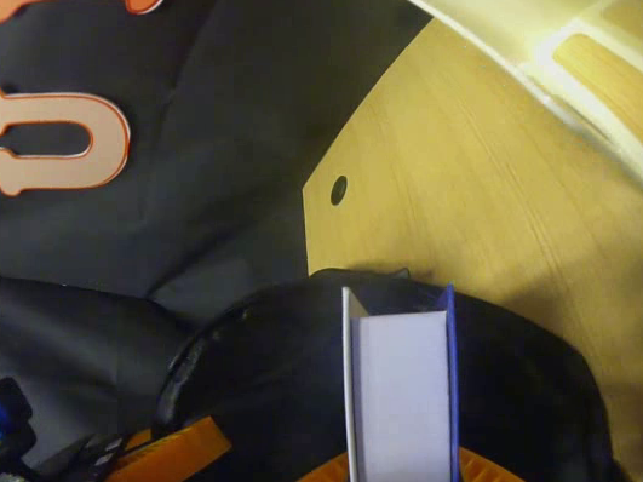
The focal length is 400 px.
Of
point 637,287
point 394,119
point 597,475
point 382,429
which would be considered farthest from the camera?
point 394,119

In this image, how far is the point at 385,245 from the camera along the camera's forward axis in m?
0.499

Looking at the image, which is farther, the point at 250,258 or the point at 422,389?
the point at 250,258

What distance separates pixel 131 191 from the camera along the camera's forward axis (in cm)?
70.8

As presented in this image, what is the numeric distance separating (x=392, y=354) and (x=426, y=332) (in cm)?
1.4

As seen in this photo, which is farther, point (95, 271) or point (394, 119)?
point (95, 271)

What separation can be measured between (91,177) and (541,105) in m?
0.723

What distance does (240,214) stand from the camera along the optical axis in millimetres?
853

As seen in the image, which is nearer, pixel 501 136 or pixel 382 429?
pixel 382 429

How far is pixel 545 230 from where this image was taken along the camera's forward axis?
286 mm

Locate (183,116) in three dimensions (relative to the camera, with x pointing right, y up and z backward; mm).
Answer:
(-234, 237, -590)

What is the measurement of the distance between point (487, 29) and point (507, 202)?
0.191m

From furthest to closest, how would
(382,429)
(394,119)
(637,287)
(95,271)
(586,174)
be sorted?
(95,271), (394,119), (586,174), (637,287), (382,429)

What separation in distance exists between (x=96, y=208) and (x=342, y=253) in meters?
0.533

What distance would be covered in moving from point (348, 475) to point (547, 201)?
28.8 cm

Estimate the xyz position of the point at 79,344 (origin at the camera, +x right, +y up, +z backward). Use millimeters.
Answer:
(-549, -225, -712)

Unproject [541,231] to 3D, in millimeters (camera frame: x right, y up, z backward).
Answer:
(182, 14, -288)

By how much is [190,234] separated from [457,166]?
0.656 m

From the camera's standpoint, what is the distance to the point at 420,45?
0.529 metres

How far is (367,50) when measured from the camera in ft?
1.799

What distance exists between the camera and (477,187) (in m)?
0.369

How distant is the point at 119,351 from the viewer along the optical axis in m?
0.738

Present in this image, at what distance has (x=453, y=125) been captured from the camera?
424 millimetres
